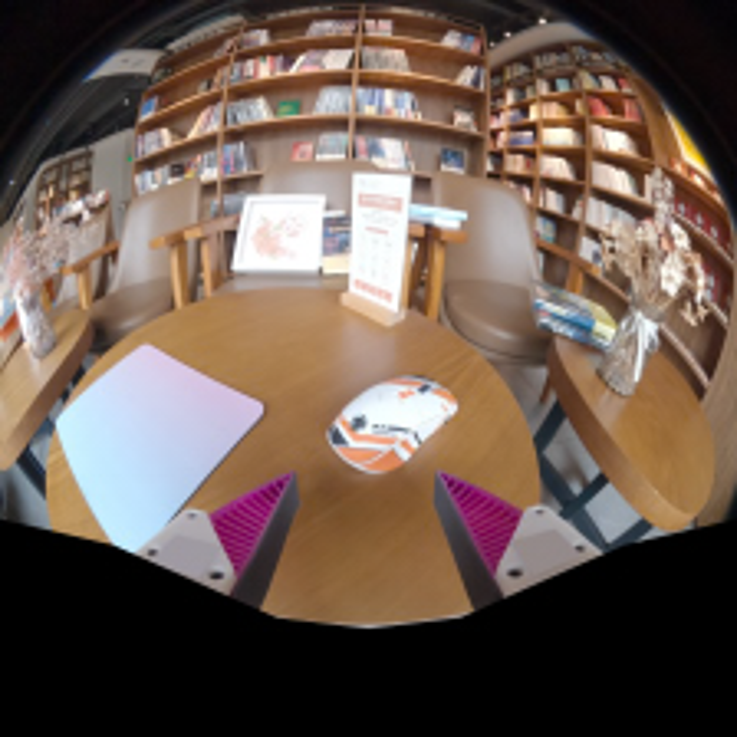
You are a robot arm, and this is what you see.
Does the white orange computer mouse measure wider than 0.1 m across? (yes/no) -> No.
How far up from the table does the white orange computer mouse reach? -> It's 0.038 m tall.
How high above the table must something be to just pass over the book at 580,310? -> It reaches 0.052 m.
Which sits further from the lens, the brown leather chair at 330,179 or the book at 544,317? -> The brown leather chair, by depth.
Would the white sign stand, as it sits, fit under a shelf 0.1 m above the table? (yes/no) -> No.
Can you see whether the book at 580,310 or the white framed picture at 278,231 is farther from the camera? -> My answer is the white framed picture.
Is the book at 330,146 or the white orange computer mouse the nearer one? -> The white orange computer mouse is in front.
